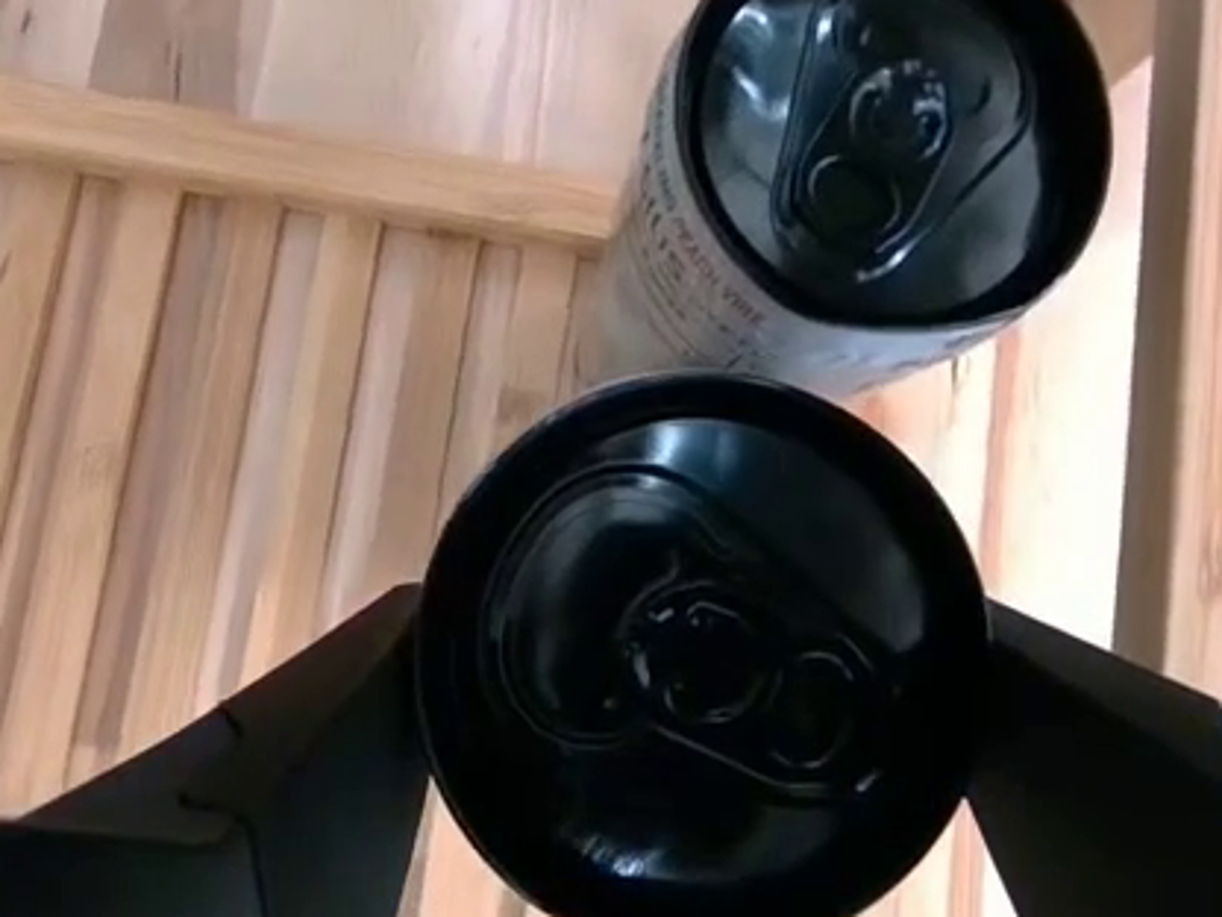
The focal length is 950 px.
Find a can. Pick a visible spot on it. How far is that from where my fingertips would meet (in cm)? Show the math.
Where the fingertips would meet: at (712, 620), depth ≈ 10.9 cm
Can: at (703, 627), depth ≈ 9.2 cm
Ahead = object depth - fingertip depth = 9.2 - 10.9 = -1.7 cm
Right of the fingertips ≈ -0.3 cm
Down from the fingertips ≈ -0.2 cm
Straight-line distance = √(ahead² + right² + down²) = √((-1.7)² + (-0.3)² + (-0.2)²) = 1.7 cm
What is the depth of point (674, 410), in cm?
9.4
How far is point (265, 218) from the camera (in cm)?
25.6
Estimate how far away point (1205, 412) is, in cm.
10.7
